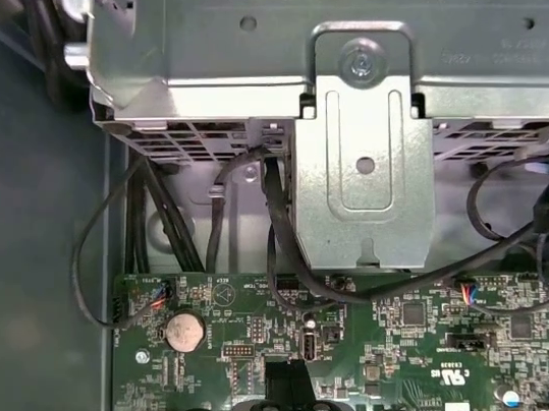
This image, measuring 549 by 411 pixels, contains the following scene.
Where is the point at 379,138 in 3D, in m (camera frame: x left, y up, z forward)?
(-0.037, 0.023, 0.143)

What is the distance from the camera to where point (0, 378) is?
0.130 meters

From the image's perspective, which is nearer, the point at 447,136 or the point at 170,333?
the point at 447,136

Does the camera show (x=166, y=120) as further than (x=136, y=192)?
No

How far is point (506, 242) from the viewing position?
0.204m

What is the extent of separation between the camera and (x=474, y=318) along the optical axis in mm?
219

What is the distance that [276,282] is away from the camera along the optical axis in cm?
21.9

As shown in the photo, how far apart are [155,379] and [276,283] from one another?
8.4 cm

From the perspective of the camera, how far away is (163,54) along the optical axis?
141 millimetres

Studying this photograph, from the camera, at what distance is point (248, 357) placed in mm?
216

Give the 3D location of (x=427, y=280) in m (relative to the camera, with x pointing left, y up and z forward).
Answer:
(-0.079, -0.039, 0.212)

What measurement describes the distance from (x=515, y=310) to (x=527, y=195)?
6.8 centimetres

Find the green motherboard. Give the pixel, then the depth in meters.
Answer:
[398,370], 0.217 meters

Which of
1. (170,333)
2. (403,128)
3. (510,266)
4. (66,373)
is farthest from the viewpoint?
(510,266)

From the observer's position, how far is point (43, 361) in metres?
0.154

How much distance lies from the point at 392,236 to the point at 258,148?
76 millimetres

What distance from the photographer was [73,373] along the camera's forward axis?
17.8cm

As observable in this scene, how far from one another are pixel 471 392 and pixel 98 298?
20.3cm
